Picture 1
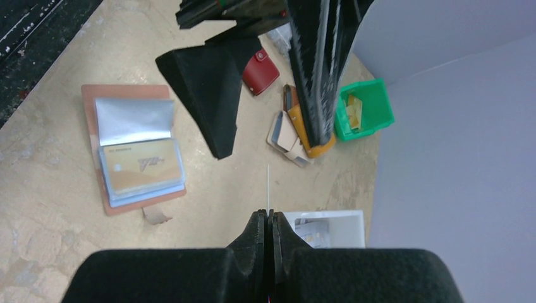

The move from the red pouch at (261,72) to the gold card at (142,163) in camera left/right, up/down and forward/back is 14.5 cm left, 16.2 cm down and 15.5 cm back.
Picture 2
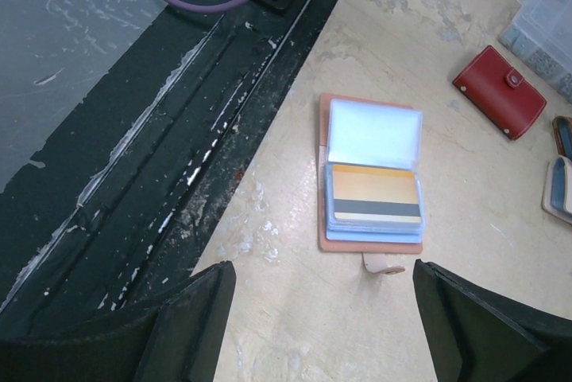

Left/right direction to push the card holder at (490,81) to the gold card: left.
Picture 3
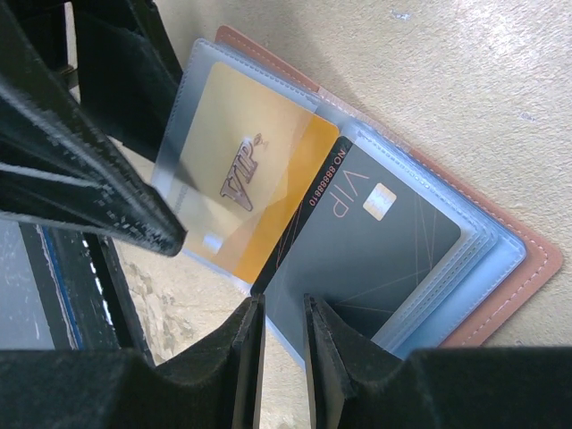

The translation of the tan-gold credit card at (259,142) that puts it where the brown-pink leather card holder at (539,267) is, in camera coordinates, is 8.9 cm right, 4.5 cm down and 3.5 cm back.
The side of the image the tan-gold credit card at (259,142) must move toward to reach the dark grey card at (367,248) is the right.
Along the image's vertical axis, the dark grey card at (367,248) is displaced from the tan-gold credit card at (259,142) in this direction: down.
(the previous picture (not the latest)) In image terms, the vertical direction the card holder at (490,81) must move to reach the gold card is down.
